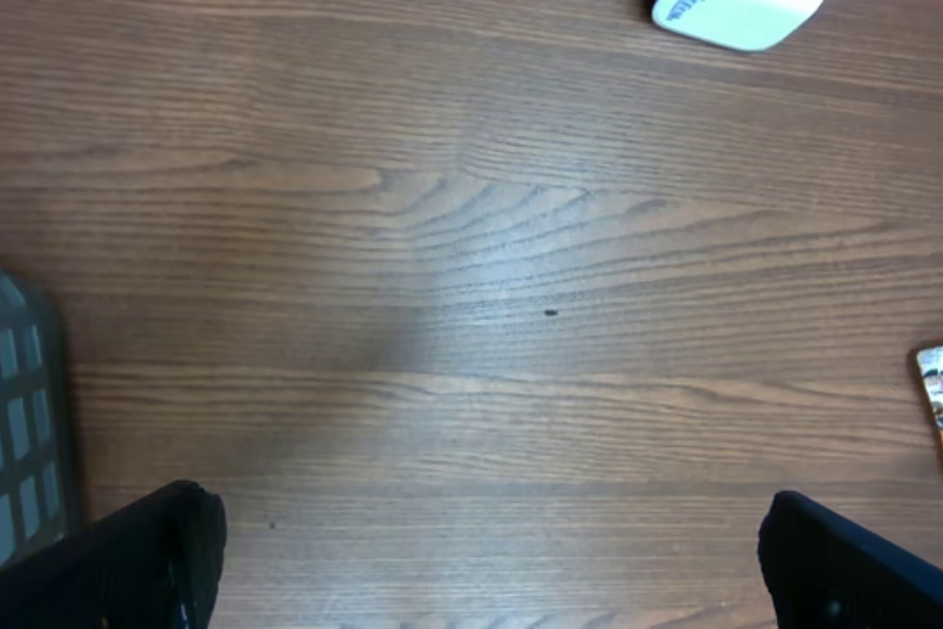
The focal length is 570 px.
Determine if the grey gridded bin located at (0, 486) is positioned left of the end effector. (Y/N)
Y
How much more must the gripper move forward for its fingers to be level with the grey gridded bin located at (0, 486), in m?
0.106m.
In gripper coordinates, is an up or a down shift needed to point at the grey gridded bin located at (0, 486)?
Down.
